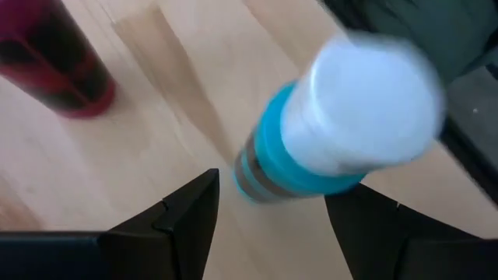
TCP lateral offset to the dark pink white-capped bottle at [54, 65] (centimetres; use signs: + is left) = 8.3
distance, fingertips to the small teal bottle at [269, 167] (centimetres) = 4.1
